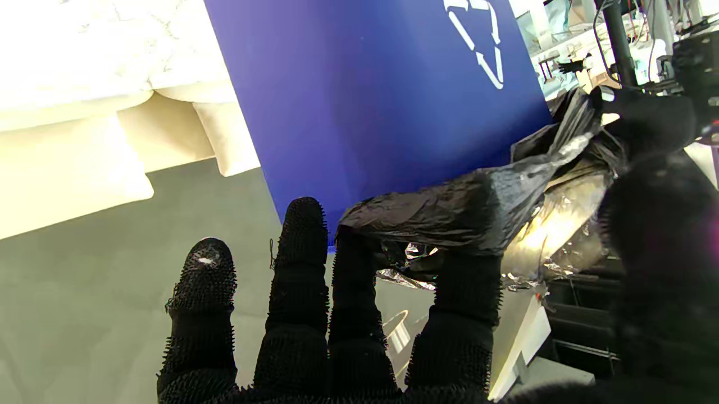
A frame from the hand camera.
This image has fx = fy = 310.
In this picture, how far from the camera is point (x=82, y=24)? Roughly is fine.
Approx. 26 centimetres
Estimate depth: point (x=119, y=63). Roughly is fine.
Approx. 34 centimetres
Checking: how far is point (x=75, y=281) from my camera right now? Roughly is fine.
Approx. 43 centimetres
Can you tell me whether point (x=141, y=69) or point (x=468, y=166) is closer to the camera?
Point (x=468, y=166)
